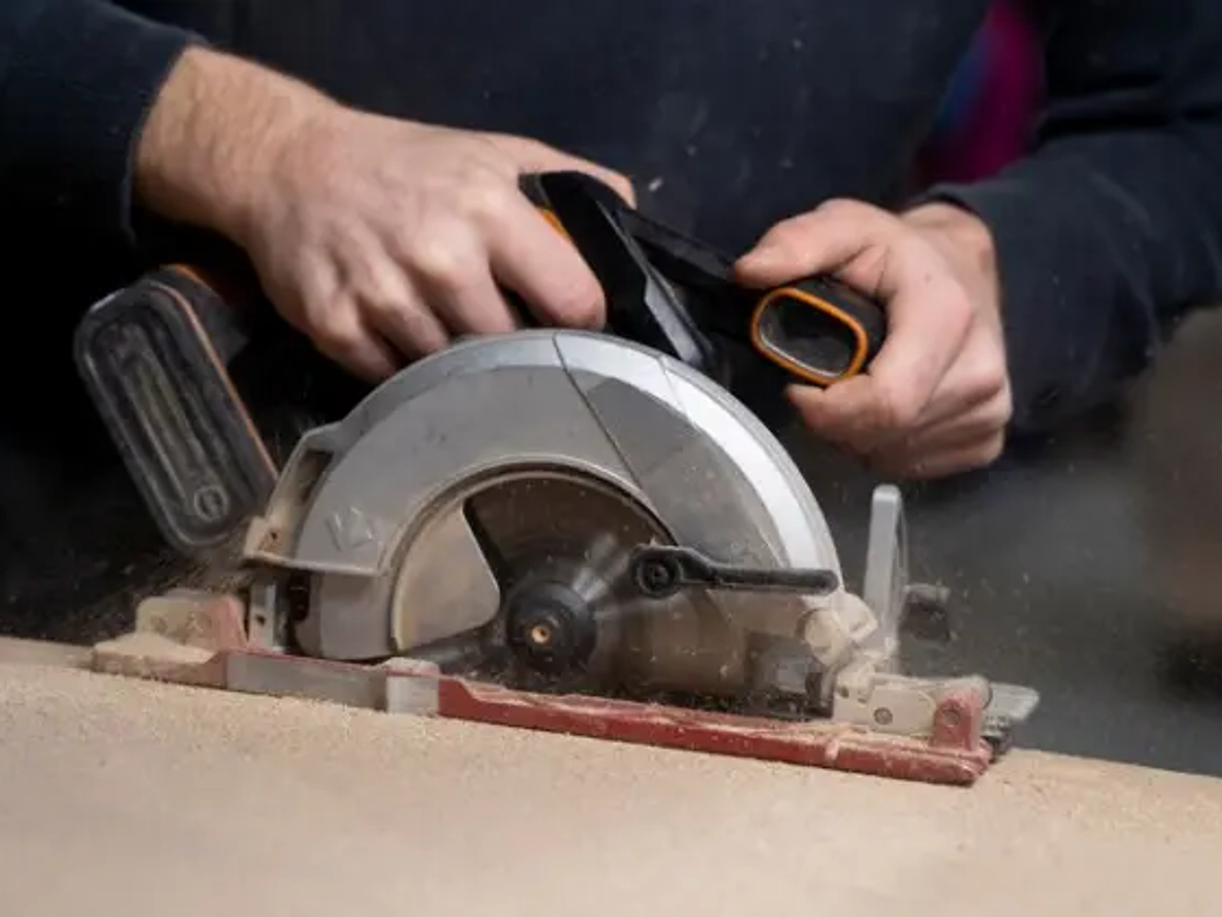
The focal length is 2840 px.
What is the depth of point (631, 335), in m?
0.970
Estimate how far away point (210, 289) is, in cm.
101.5
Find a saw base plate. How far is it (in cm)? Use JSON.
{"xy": [433, 693], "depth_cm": 92.5}
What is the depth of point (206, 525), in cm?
100.6
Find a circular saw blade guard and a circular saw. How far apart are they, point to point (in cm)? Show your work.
Circular saw blade guard: at (542, 431), depth ≈ 93.9 cm
Circular saw: at (531, 533), depth ≈ 95.6 cm
Difference in the image plane ≈ 3.5 cm
Depth difference = 95.6 - 93.9 = 1.7 cm
Total distance = √(difference in the image plane² + depth difference²) = √(3.5² + 1.7²) = 3.9 cm
